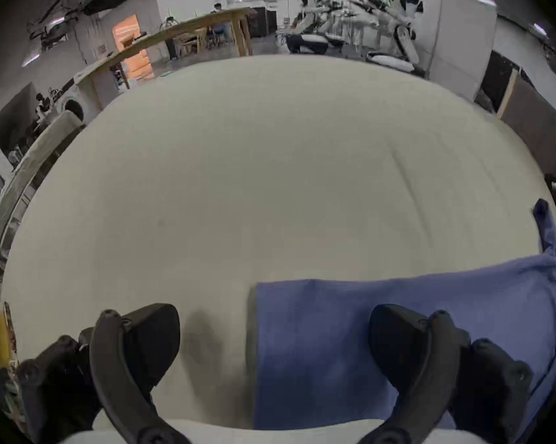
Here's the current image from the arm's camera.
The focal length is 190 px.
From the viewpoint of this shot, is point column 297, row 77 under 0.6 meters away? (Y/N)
Y
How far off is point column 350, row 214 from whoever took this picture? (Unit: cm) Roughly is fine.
13 centimeters
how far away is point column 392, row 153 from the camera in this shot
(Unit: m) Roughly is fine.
0.17 meters
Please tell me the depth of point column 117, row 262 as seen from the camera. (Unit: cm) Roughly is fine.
12 centimeters
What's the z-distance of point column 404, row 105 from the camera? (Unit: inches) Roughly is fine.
10 inches
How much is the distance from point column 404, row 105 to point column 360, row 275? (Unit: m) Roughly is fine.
0.34 meters
